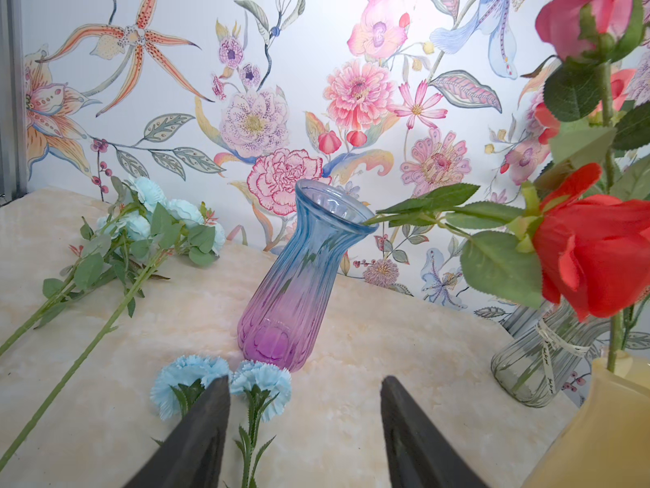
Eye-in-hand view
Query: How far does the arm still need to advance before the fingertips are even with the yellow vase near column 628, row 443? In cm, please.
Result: About 5 cm along the axis.
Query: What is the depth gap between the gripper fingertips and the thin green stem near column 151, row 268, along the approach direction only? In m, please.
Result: About 0.24 m, forward only.
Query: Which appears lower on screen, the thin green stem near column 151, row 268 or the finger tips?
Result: In the frame, the finger tips appear lower than the thin green stem near column 151, row 268.
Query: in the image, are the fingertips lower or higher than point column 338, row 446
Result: In the image, the fingertips appear higher than point column 338, row 446.
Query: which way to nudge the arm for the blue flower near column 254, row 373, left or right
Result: Pretty sure it's left.
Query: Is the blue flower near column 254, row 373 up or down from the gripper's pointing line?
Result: Go down.
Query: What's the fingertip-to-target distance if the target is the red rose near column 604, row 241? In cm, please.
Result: Distance is 16 cm.
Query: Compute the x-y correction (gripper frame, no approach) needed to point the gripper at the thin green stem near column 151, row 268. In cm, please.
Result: Shift 20 cm left and 11 cm down.
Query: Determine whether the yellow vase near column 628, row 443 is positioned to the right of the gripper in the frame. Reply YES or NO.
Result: YES
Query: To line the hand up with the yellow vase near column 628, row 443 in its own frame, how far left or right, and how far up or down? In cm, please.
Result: You'd move 23 cm right and 12 cm down.
